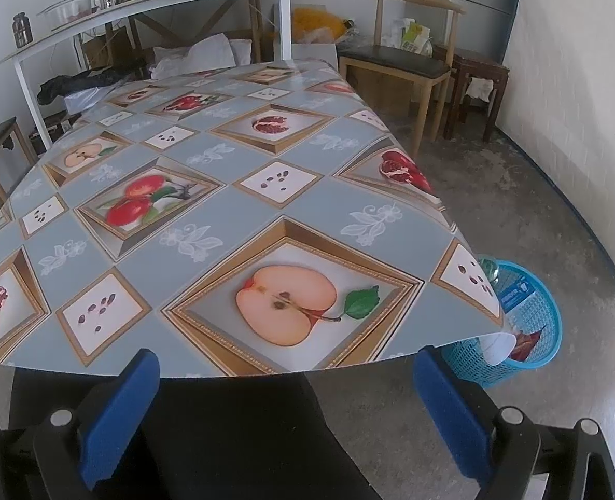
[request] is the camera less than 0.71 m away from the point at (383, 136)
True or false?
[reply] true
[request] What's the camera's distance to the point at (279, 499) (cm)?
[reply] 14.9 cm
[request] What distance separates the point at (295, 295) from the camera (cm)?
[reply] 21.9 cm
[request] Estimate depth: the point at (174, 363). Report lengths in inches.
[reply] 7.1 in
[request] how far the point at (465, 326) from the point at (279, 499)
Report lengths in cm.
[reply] 16.5 cm
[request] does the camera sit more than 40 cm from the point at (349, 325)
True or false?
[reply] false
